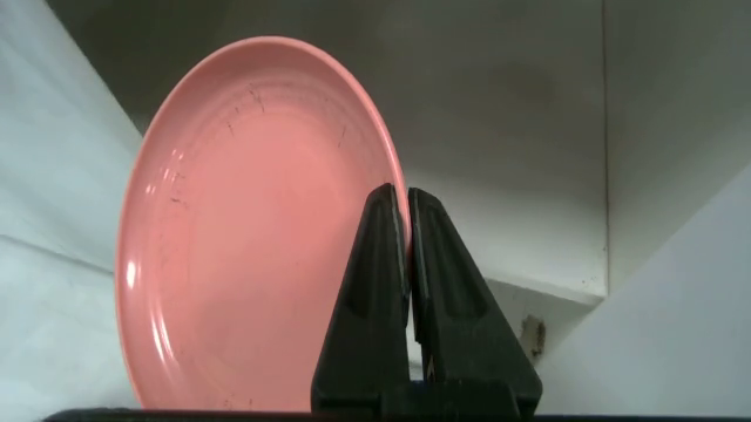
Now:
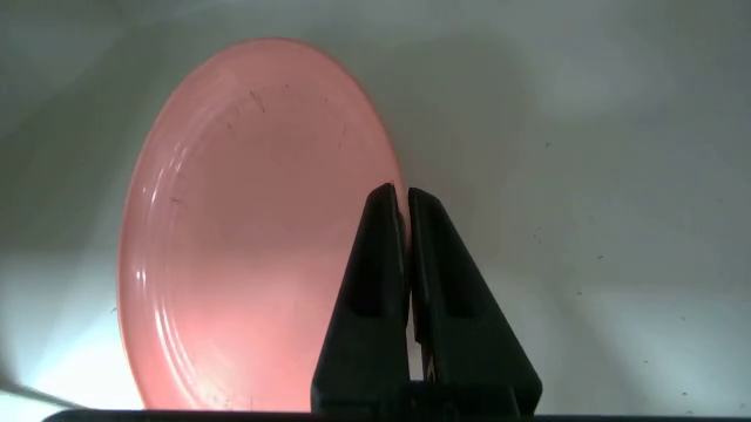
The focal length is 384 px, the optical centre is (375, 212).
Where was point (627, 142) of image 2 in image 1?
[526, 134]
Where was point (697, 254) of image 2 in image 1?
[536, 182]
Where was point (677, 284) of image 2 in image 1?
[525, 191]
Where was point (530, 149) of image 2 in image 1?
[483, 126]
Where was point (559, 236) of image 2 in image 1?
[485, 166]
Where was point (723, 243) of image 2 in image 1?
[547, 180]
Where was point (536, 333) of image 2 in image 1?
[466, 199]
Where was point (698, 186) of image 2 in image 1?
[547, 158]
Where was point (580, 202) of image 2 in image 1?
[498, 154]
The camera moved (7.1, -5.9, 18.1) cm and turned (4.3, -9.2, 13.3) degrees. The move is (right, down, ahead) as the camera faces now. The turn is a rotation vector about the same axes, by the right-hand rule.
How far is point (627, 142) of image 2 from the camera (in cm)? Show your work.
In image 1: (526, 134)
Lens distortion: small
Without the rotation = (526, 134) rotated by (-4.3, 9.2, -13.3) degrees = (578, 117)
Parallax in x = 578 − 627 = -49 px
Pixels from centre = 578 − 375 = 203 px
Depth = (focal length × move right − pixels from centre × move ahead) / parallax = (384 × 7.1 − 203 × 18.1) / (-49) = (2726.4 − 3674.3) / (-49) = -947.9 / (-49) = 19.3 cm
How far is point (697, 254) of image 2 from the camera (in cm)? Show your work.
In image 1: (536, 182)
Lens distortion: small
Without the rotation = (536, 182) rotated by (-4.3, 9.2, -13.3) degrees = (603, 163)
Parallax in x = 603 − 697 = -94 px
Pixels from centre = 603 − 375 = 228 px
Depth = (focal length × move right − pixels from centre × move ahead) / parallax = (384 × 7.1 − 228 × 18.1) / (-94) = (2726.4 − 4126.8) / (-94) = -1400.4 / (-94) = 14.9 cm
